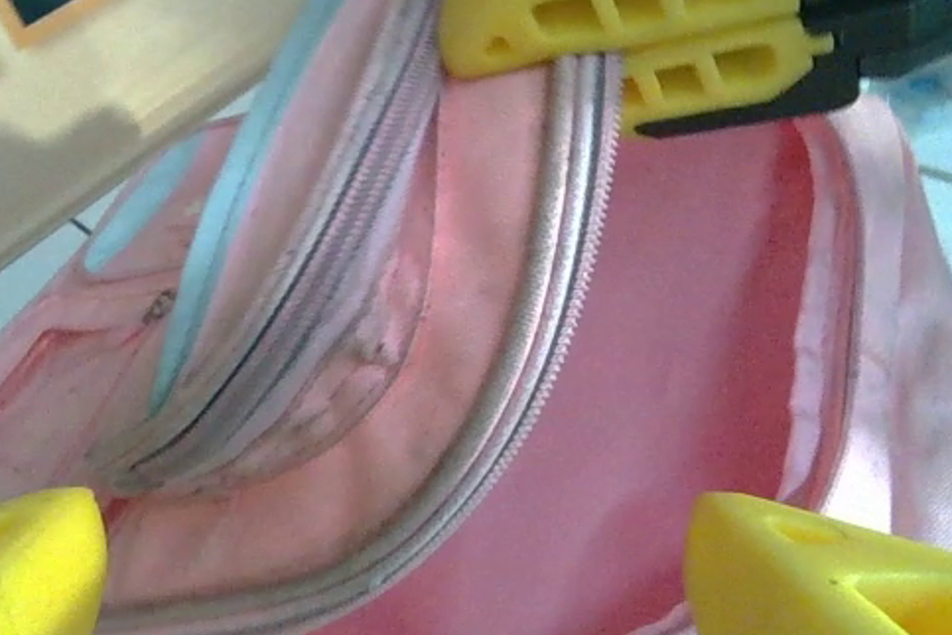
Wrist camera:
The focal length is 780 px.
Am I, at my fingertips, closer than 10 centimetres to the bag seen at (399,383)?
yep
